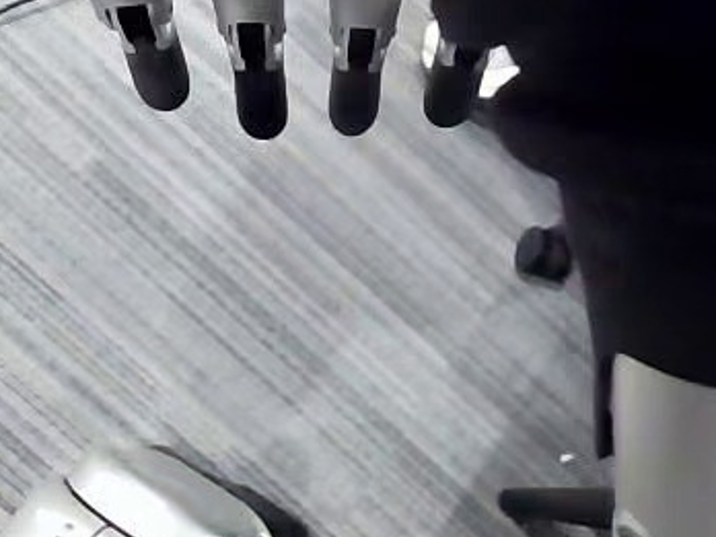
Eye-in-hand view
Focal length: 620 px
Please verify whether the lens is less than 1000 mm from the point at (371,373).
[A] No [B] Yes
B
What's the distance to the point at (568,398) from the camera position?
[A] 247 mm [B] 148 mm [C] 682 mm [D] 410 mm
C
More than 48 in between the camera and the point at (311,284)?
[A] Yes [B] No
B
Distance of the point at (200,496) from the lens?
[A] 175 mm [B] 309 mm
B
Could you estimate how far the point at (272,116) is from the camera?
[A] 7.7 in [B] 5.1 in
A
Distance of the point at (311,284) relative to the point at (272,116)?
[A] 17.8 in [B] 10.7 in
A
